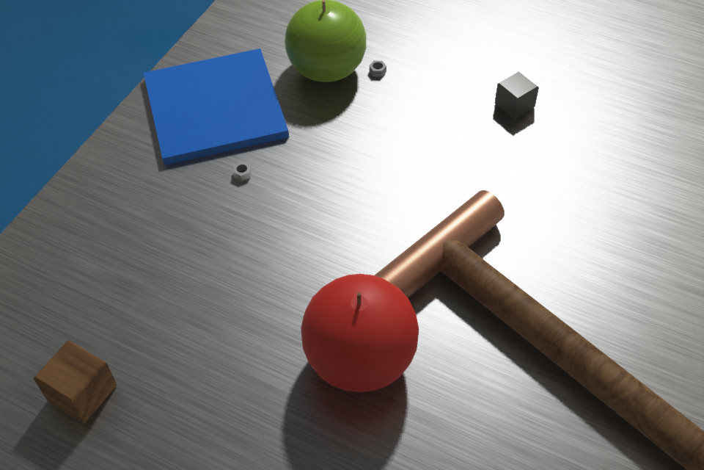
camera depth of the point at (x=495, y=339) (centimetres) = 62.0
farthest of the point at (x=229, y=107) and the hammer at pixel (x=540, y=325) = point at (x=229, y=107)
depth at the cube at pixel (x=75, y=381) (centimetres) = 56.9
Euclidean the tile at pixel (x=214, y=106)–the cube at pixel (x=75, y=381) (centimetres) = 27.0
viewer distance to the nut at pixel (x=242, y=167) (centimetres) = 71.3
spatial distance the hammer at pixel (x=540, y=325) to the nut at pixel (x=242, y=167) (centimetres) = 26.3
